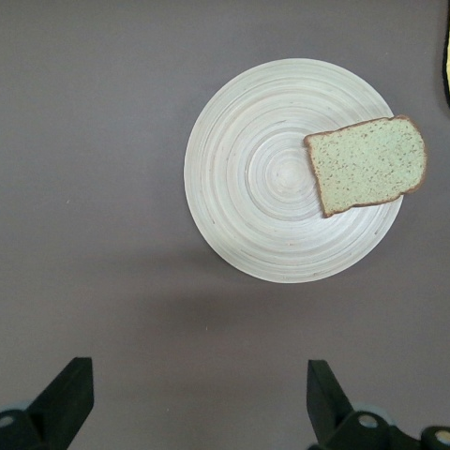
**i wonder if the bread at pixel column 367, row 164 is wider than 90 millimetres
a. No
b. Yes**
b.

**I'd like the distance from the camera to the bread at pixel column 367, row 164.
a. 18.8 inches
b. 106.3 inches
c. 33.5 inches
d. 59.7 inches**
a.

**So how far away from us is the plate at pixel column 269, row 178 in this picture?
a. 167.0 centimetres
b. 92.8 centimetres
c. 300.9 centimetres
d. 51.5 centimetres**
d.

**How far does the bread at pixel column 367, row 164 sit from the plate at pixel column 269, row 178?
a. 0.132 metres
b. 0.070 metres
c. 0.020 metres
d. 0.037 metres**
a.

